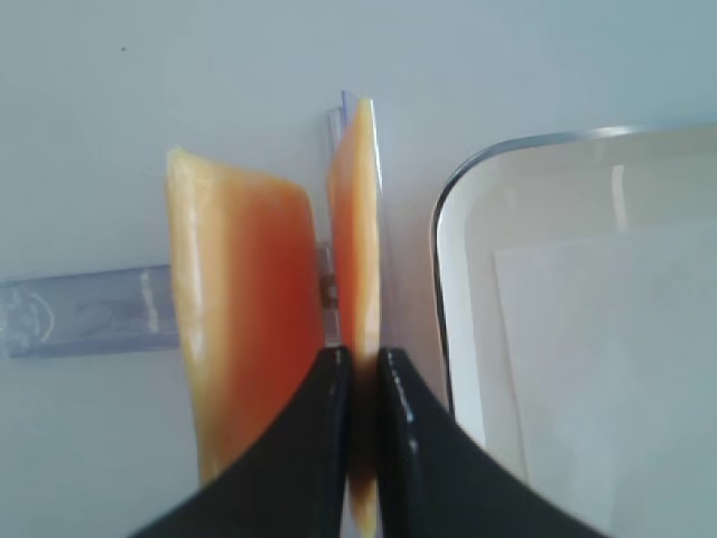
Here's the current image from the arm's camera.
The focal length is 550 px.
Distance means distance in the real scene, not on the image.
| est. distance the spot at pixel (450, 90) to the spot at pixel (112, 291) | 15.9 cm |
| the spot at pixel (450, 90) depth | 19.3 cm |
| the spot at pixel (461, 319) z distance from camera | 20.1 cm |
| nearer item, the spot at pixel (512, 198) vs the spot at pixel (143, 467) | the spot at pixel (512, 198) |
